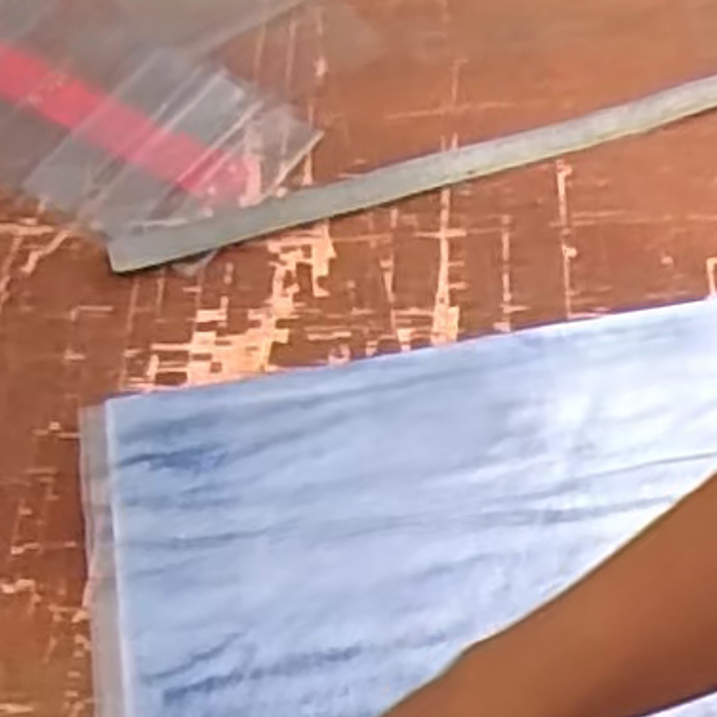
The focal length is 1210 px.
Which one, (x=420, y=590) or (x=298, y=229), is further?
(x=298, y=229)

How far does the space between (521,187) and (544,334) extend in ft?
0.411

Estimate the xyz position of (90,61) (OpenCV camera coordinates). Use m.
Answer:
(-0.179, -0.196, 0.853)

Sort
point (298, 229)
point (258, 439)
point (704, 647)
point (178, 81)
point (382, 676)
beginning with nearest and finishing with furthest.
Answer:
1. point (704, 647)
2. point (382, 676)
3. point (258, 439)
4. point (298, 229)
5. point (178, 81)

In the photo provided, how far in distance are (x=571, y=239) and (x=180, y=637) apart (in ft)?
1.090

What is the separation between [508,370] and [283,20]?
334 millimetres

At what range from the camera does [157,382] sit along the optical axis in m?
0.701

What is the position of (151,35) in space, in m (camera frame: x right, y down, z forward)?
(-0.138, -0.214, 0.856)

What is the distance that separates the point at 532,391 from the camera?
2.153 feet

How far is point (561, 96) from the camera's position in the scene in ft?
2.640

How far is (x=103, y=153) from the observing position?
2.602ft

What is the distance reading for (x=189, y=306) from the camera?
2.395ft

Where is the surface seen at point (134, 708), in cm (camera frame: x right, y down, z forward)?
(-10.9, 17.1, 57.7)

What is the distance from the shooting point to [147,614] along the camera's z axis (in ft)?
1.972

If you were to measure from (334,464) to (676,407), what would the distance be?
18.4 centimetres

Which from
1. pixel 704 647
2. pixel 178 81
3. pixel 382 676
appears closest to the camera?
pixel 704 647

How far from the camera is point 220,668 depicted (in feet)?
1.910

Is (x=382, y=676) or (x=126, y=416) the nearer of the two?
(x=382, y=676)

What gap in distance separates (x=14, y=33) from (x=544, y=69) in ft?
1.177

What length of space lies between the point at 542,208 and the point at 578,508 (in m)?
0.216

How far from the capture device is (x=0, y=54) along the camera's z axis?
853mm

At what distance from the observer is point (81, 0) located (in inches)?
34.56

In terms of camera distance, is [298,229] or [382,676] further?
[298,229]
